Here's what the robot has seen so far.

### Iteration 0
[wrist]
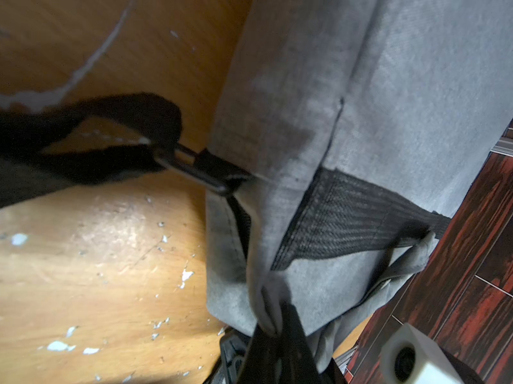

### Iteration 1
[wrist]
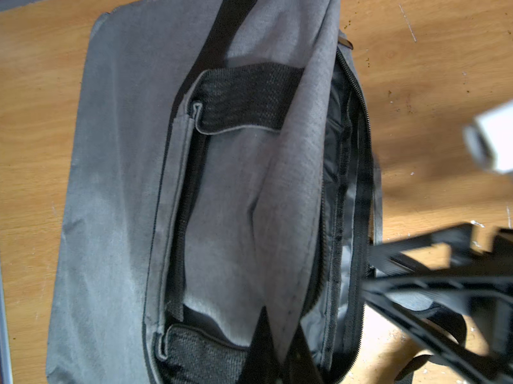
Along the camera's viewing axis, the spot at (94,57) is 0.246 m out.
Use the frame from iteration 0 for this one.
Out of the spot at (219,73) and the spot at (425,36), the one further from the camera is the spot at (219,73).
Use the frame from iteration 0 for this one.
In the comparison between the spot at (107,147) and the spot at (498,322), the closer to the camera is the spot at (107,147).
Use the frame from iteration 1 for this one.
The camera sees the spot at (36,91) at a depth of 0.337 m.
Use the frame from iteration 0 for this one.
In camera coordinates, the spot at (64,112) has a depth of 0.072 m.
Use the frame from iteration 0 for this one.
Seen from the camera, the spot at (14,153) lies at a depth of 0.067 m.
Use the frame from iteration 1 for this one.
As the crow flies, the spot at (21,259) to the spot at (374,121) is 0.527 m.
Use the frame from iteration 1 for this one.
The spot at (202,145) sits 0.126 m from the camera.
